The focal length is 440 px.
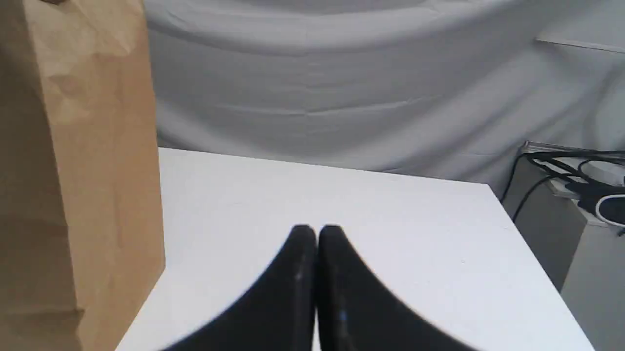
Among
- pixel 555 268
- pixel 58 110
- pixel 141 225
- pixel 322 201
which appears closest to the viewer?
pixel 58 110

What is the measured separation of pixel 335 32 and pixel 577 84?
72.5 centimetres

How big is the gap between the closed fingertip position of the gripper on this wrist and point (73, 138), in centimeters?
21.4

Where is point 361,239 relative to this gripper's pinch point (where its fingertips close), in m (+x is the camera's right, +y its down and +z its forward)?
(0.054, 0.079, 0.425)

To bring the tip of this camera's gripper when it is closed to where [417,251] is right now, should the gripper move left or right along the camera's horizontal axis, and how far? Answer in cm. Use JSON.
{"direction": "right", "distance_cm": 11.9}

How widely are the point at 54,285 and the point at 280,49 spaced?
928mm

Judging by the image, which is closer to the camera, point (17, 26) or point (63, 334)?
point (17, 26)

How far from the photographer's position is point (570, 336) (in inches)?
16.93

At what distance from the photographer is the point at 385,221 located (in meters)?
0.591

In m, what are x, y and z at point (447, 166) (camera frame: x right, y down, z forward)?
(0.400, 0.047, 1.374)

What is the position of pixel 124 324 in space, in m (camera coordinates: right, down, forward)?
(-0.164, 0.149, 0.382)

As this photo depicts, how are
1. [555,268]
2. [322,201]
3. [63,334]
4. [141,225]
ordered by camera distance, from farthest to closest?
[555,268] → [322,201] → [141,225] → [63,334]

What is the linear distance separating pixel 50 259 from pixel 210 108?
97.2 centimetres

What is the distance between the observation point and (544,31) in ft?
3.950

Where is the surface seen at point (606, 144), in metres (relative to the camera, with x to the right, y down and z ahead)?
(0.885, -0.022, 1.371)

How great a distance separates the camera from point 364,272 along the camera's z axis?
90 mm

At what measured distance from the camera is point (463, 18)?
3.765 ft

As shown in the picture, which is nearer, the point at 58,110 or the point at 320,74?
the point at 58,110

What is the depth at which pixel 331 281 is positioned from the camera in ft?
0.283

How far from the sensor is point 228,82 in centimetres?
118.7

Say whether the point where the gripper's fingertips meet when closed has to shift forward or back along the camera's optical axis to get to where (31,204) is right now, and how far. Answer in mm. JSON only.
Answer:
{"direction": "forward", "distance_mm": 144}

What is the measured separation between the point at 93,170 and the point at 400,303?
0.274 m

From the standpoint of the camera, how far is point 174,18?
1.104m

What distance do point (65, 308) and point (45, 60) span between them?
0.167 metres

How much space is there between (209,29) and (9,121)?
927 mm

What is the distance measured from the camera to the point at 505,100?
4.219 feet

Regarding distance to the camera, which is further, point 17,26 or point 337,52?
point 337,52
